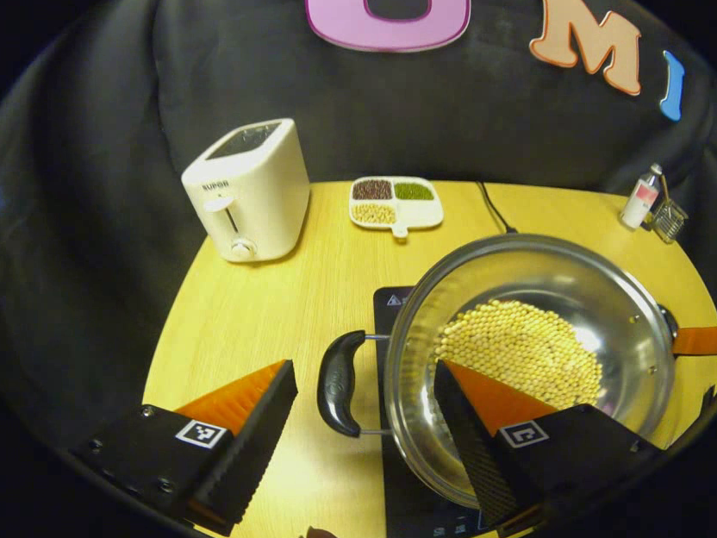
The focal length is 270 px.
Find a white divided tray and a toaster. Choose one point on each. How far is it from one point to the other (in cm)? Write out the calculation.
White divided tray: pixel (395, 202), depth ≈ 43.8 cm
Toaster: pixel (249, 191), depth ≈ 27.1 cm
Offset across the image ≈ 17.6 cm
Depth offset = 43.8 - 27.1 = 16.7 cm
Total distance = √(offset across the image² + depth offset²) = √(17.6² + 16.7²) = 24.3 cm
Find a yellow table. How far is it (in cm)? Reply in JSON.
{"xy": [243, 316], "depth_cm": 29.7}
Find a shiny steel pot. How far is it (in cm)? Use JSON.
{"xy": [533, 350], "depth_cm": 19.3}
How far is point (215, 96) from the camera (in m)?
0.359
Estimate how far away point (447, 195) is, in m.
0.487
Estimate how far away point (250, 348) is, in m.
0.267
